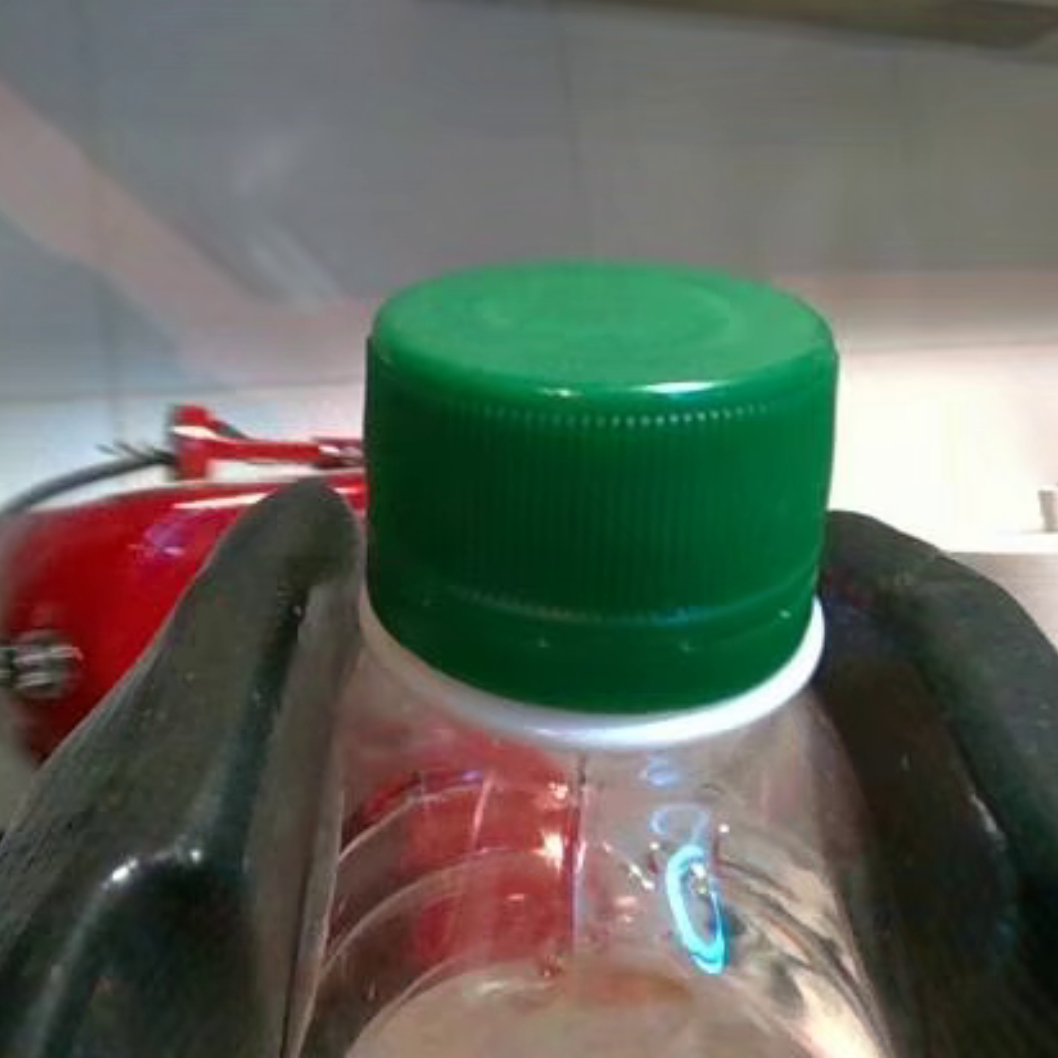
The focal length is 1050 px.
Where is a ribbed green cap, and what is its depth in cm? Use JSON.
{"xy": [599, 481], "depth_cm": 5.9}
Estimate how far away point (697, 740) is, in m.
0.066
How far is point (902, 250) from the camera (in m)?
0.818
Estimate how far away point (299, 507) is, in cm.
8.4
